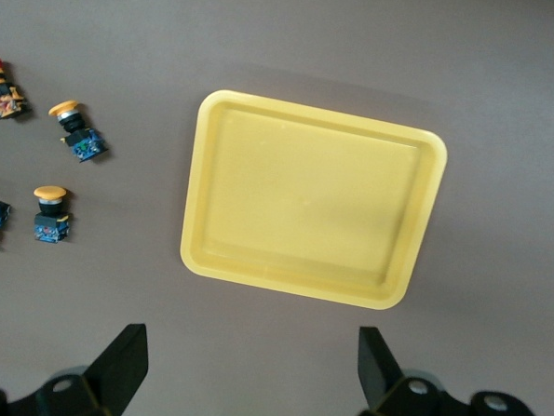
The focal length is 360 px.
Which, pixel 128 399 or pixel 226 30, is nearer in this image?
pixel 128 399

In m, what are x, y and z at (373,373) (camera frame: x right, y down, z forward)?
(0.033, 0.057, 0.124)

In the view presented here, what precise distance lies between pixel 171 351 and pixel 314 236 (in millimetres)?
308

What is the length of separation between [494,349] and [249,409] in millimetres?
417

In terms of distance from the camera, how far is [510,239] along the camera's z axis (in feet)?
1.711

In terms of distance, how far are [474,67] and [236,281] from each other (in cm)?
44.0

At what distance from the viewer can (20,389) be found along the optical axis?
63.5 cm

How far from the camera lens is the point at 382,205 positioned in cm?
51.9

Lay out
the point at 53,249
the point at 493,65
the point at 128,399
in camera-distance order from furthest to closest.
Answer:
the point at 53,249 > the point at 493,65 > the point at 128,399

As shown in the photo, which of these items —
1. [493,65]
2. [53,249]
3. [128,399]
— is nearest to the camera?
[128,399]

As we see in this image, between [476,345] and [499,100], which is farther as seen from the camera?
[476,345]

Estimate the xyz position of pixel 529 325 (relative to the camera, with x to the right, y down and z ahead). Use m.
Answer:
(0.394, 0.183, 0.555)

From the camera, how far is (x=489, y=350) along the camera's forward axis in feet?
1.866

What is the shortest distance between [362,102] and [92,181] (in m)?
0.405

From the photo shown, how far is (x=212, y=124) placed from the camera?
487mm

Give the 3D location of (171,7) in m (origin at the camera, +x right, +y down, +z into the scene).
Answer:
(-0.138, -0.262, 0.466)

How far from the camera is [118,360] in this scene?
123mm

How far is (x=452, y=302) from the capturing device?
55.1 centimetres

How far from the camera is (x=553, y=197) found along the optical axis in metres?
0.503

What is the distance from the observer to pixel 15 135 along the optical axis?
520 mm

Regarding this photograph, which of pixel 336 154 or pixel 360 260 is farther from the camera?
pixel 360 260

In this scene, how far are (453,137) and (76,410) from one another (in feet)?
1.691

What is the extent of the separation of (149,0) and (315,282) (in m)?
0.451
